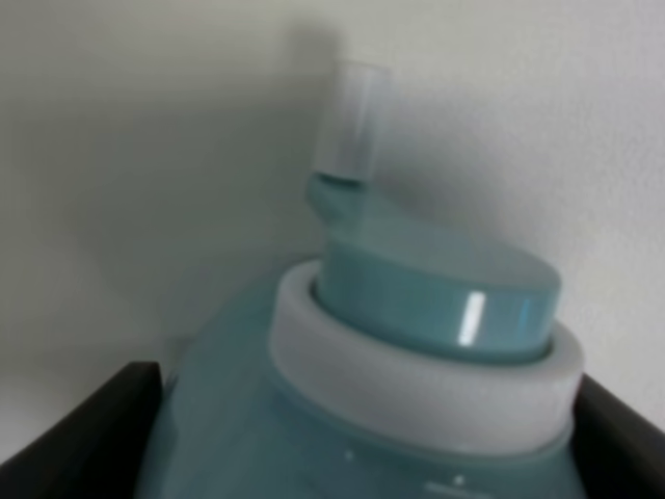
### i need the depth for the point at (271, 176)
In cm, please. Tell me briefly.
12.6 centimetres or so.

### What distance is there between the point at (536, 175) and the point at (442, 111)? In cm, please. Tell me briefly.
About 2.4 centimetres apart.

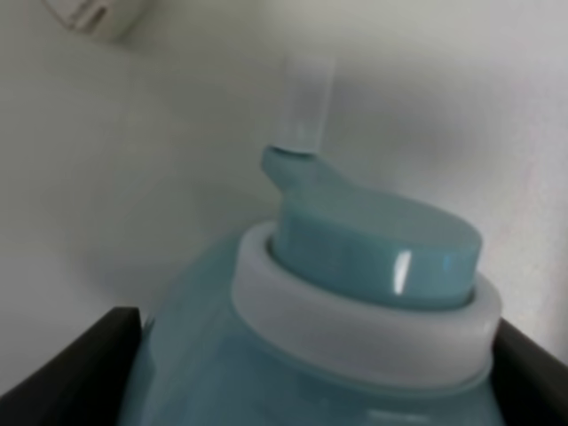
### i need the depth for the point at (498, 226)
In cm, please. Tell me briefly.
14.8 centimetres or so.

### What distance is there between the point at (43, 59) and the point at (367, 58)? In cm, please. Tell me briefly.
About 8.7 centimetres apart.

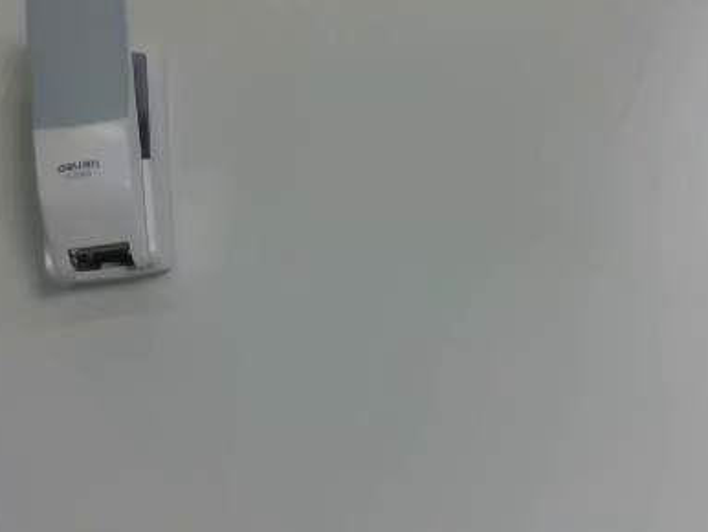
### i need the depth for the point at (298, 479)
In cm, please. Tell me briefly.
40.9 centimetres or so.

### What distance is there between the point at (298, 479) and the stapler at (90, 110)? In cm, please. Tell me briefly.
About 15.8 centimetres apart.

